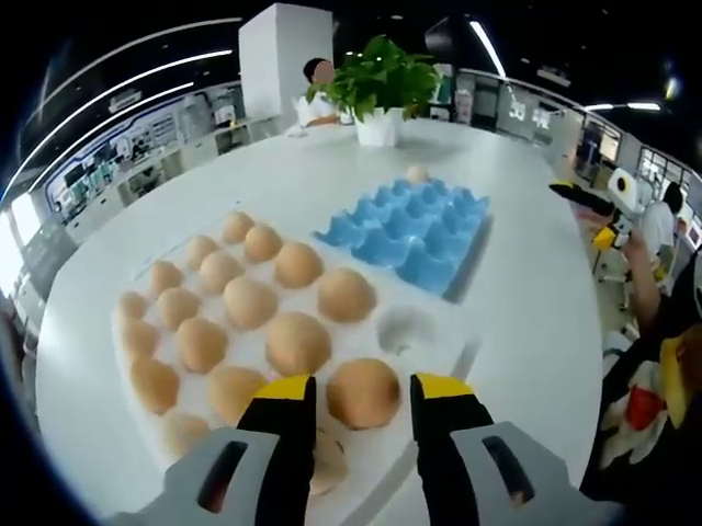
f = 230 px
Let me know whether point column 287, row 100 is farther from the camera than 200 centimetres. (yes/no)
Yes.
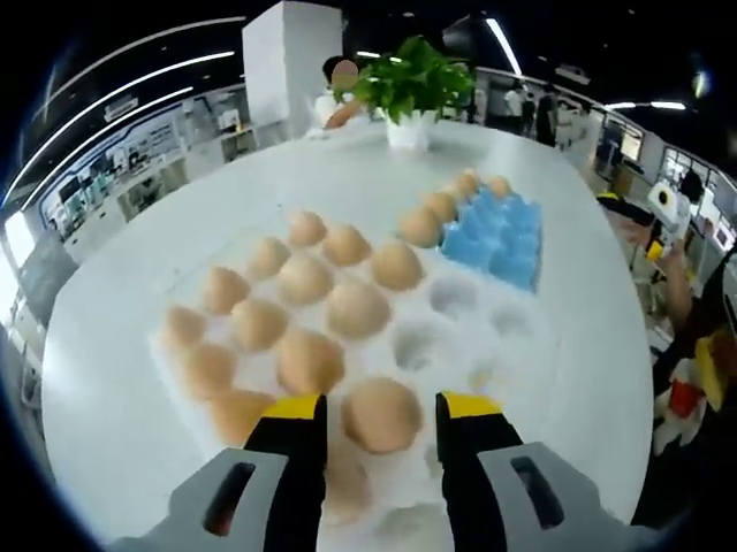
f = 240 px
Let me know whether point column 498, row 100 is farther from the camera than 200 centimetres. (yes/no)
Yes.
